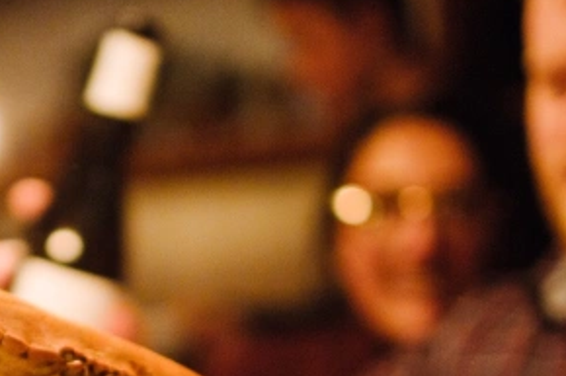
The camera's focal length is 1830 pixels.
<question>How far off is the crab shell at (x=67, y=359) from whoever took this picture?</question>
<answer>It's 25.0 in away.</answer>
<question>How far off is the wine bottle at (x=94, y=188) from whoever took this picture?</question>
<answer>It's 57.8 in away.</answer>
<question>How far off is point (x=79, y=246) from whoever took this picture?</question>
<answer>It's 58.3 in away.</answer>
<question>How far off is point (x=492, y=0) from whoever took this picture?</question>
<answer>It's 71.0 in away.</answer>
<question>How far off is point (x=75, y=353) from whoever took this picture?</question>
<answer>It's 25.0 in away.</answer>
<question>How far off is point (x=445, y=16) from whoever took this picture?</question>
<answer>It's 71.0 in away.</answer>
